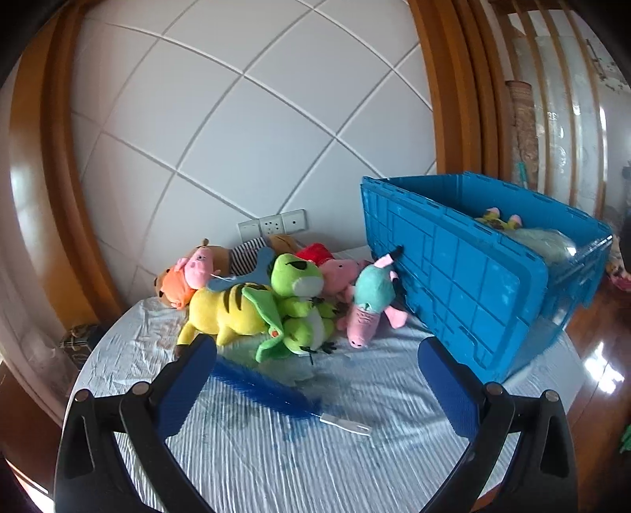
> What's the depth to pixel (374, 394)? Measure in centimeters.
39.6 centimetres
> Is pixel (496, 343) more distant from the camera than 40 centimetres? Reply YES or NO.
NO
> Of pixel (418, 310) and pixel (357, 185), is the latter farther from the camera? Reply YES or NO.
YES
